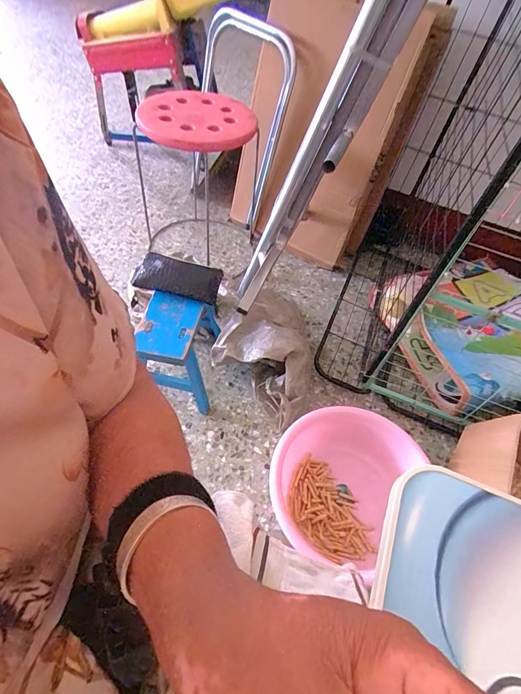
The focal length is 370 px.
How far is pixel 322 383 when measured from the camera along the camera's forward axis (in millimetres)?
1036

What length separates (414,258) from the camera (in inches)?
57.06

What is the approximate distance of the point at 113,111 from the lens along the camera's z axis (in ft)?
7.53

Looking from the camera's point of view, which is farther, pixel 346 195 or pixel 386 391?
pixel 346 195

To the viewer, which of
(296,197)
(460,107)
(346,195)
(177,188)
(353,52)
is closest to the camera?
(353,52)

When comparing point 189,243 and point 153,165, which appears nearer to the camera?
point 189,243

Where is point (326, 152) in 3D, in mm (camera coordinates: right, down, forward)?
(138, -409, 775)

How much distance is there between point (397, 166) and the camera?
1601mm

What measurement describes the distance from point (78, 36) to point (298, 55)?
0.98 metres

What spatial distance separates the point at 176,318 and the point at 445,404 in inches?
28.86

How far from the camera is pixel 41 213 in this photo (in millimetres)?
167

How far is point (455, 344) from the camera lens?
1.13 metres

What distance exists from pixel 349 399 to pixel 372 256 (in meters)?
0.75

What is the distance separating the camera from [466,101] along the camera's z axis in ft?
3.55

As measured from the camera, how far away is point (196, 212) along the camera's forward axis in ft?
5.12

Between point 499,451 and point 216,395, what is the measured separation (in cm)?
65.9

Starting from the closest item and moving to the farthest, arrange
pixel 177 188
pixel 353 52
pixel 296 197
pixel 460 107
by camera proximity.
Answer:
pixel 353 52 → pixel 296 197 → pixel 460 107 → pixel 177 188

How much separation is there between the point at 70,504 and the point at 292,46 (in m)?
1.39

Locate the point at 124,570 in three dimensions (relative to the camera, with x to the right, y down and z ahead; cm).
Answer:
(-7.0, 11.4, 18.9)

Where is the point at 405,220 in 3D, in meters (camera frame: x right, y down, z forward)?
(0.552, -0.482, 1.403)

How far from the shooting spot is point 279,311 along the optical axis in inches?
38.29

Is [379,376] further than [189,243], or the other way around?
[189,243]

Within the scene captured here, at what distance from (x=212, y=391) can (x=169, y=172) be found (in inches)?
51.89
